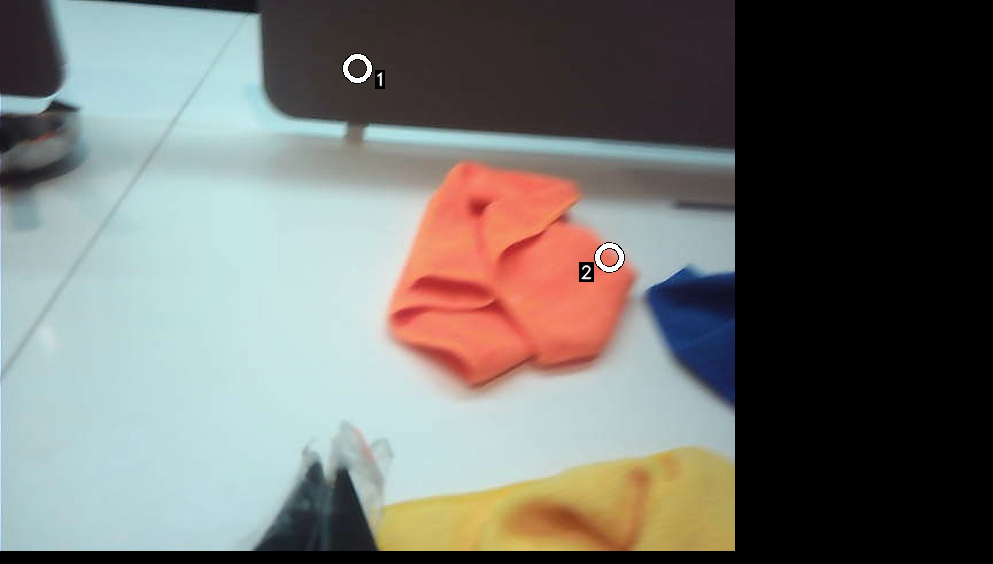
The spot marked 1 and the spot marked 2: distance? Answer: Somewhere around 12.6 inches.
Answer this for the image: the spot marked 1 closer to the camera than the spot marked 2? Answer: No
